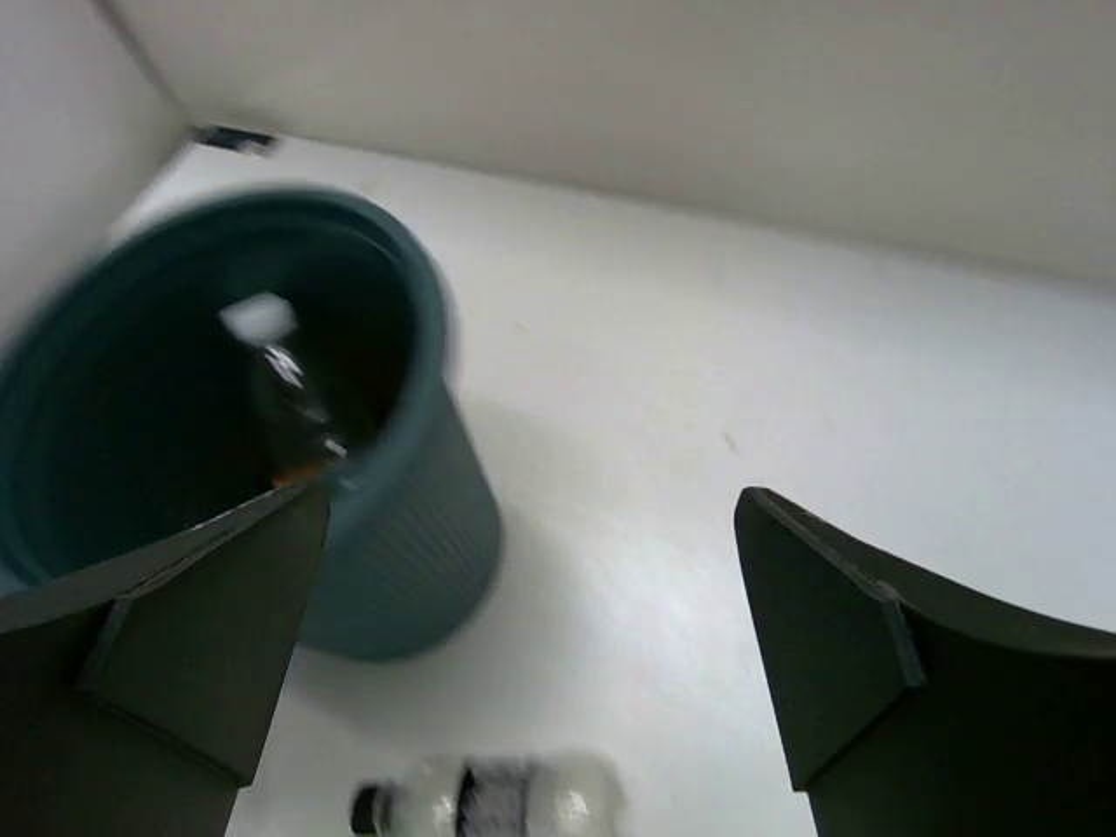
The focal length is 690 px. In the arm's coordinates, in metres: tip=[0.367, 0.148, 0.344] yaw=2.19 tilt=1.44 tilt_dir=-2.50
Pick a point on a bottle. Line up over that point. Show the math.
Bottle: at (297, 387)
Where the gripper would land: (641, 726)
Offset right in the image ≈ -0.185 m
Offset up in the image ≈ 0.168 m
Image right, in the arm's axes = (cos(yaw), sin(yaw)) = (cos(2.19), sin(2.19)) = (-0.580, 0.814)
Image up, in the arm's axes = (-sin(yaw), cos(yaw)) = (-0.814, -0.580)
Move = offset right * image right + offset up * image up = -0.185 * (-0.580, 0.814) + 0.168 * (-0.814, -0.580) = (-0.029, -0.248) m
Goal = tip + move = (0.367, 0.148) + (-0.029, -0.248) = (0.338, -0.100) m
Length of the move = sqrt((-0.029)^2 + (-0.248)^2) = 0.250 m
Lined up before the move (within 0.02 m)? 0.250 >= 0.02, so no
